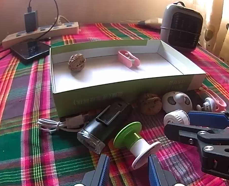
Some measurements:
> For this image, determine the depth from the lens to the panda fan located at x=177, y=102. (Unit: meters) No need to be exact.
0.18
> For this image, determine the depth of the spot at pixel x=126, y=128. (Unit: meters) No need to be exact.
0.13
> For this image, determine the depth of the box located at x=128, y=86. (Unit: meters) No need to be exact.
0.18
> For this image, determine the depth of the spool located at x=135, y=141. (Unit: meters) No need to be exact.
0.13
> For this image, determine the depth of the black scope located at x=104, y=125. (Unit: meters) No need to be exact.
0.14
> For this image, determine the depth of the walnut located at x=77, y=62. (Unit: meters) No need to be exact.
0.24
